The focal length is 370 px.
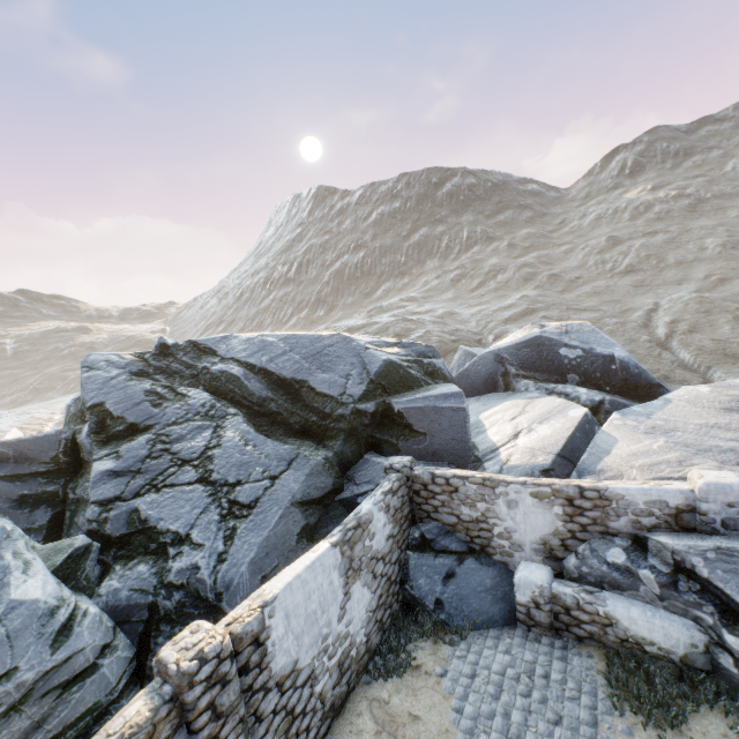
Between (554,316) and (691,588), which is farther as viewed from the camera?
(554,316)

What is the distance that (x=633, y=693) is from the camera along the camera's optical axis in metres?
6.25

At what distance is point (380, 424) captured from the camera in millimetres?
12141

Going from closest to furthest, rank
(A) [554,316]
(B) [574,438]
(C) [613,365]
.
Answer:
(B) [574,438]
(C) [613,365]
(A) [554,316]

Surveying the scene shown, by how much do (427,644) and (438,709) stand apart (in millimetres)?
1328

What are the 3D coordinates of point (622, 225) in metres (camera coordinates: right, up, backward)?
(40.71, 23.09, -59.34)

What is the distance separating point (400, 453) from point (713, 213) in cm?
6970

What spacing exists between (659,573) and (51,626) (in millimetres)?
11046

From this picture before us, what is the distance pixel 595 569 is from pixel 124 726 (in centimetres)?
800

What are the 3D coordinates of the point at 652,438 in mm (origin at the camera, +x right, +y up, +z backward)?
(8067, -1955, -10516)

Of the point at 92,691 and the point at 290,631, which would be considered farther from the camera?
the point at 92,691

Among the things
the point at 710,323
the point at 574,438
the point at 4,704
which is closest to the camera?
the point at 4,704

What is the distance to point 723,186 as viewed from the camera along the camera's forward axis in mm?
60312

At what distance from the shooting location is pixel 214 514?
29.2ft

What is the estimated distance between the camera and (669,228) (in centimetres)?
5325

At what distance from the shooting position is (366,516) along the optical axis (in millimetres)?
7871

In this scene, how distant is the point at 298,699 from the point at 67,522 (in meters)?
11.3

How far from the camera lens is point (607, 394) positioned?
1422cm

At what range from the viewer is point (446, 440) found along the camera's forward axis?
1167 centimetres

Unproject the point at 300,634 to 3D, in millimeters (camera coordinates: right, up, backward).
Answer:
(-1122, -4328, -6035)

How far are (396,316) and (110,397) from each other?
3742cm

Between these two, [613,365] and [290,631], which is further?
[613,365]

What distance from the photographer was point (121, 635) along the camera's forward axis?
762cm
